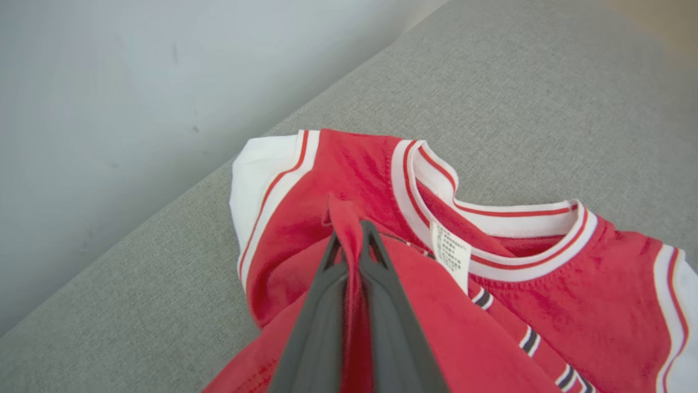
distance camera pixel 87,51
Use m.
0.189
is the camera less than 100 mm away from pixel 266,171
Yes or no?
No.
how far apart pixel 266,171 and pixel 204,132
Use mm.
183
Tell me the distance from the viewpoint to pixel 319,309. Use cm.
6.5
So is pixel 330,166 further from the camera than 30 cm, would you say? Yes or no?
No.
